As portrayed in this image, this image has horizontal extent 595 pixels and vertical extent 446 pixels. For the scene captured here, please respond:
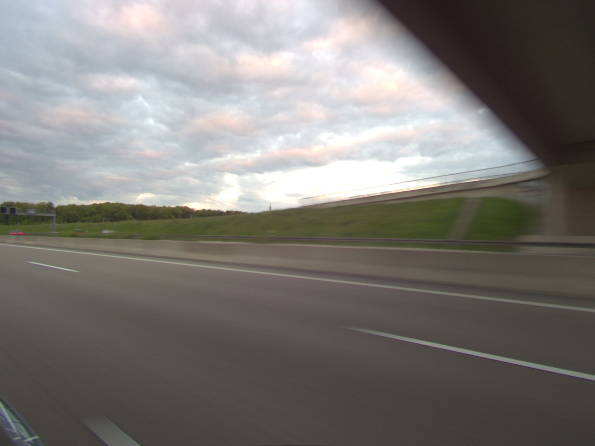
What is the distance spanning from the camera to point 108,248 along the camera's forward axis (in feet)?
75.4

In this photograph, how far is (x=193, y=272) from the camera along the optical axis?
12533mm

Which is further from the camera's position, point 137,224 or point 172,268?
point 137,224

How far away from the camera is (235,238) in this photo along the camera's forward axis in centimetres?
4858

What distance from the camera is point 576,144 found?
66.4ft

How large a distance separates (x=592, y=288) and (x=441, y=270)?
301cm

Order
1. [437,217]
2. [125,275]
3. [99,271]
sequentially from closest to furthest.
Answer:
1. [125,275]
2. [99,271]
3. [437,217]

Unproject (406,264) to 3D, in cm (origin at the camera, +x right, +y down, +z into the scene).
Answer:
(296, 110, 1012)

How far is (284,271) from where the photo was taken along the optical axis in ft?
40.8

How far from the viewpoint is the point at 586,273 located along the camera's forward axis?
757 cm

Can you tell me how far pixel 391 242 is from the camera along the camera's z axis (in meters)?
29.8

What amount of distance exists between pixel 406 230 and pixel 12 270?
29.2 metres

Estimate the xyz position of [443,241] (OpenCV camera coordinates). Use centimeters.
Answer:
(1063, 130, 2710)

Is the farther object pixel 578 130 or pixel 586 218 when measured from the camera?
pixel 586 218

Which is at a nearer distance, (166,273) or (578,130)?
(166,273)

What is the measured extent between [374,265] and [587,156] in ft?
55.3

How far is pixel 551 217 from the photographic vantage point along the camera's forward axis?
27156 millimetres

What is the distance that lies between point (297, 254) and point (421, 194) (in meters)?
29.6

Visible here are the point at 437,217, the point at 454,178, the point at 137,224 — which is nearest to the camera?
the point at 437,217

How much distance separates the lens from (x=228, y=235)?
168 ft

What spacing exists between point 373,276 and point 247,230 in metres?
40.2

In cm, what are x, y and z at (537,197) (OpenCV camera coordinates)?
(2020, -208, 3130)

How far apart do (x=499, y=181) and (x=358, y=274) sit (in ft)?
96.1
